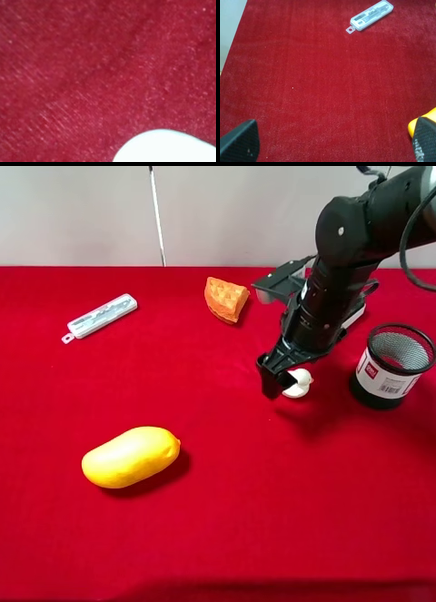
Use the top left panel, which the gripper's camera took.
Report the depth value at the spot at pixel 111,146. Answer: Approximately 147 millimetres
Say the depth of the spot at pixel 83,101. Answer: Approximately 145 millimetres
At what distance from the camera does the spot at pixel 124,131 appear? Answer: Approximately 145 millimetres
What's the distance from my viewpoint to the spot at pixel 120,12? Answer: Approximately 137 millimetres
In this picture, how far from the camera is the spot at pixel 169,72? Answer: Approximately 138 millimetres
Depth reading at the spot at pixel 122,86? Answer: Approximately 142 millimetres
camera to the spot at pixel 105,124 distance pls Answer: Approximately 145 millimetres
